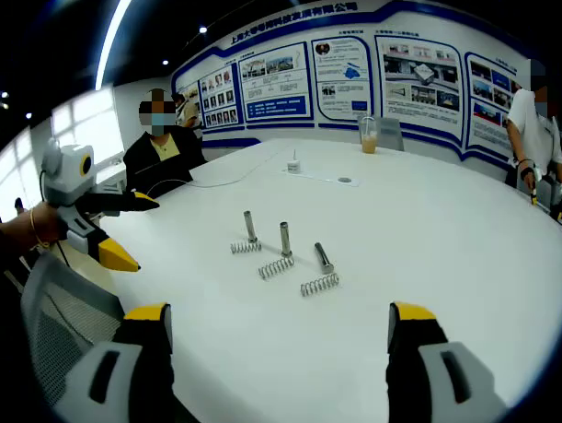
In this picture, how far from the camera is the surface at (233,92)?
around 267.4 cm
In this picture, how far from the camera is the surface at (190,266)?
around 29.0 cm
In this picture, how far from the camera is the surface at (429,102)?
around 130.3 cm
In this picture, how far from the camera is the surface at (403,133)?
around 166.7 cm
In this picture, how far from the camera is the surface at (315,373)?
around 13.9 cm
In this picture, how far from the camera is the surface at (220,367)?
around 14.9 cm
